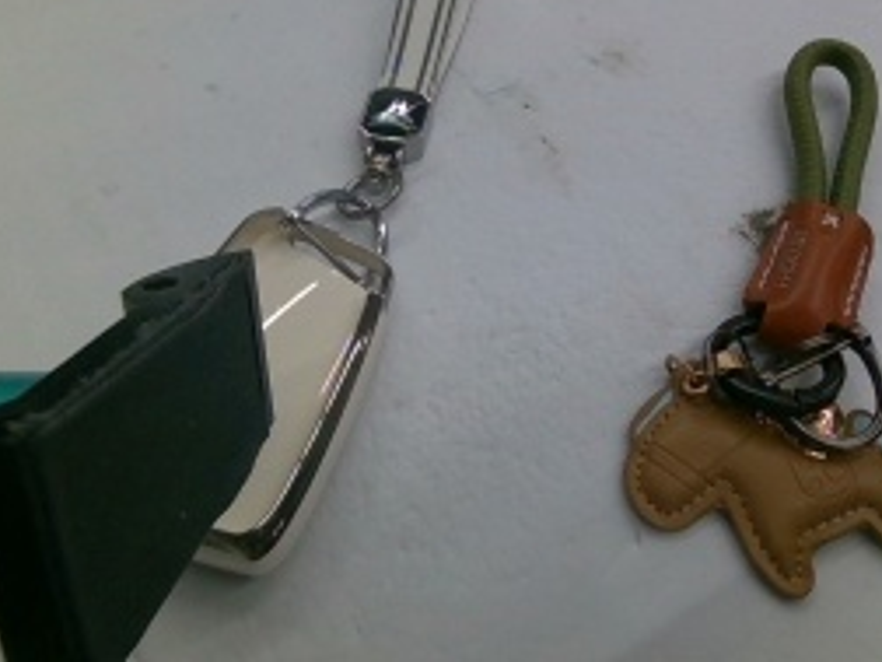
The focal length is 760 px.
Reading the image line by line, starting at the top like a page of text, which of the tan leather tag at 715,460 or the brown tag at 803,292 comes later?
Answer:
the tan leather tag
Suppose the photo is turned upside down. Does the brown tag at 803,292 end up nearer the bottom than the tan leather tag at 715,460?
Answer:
yes
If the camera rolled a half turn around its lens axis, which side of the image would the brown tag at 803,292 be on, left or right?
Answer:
left
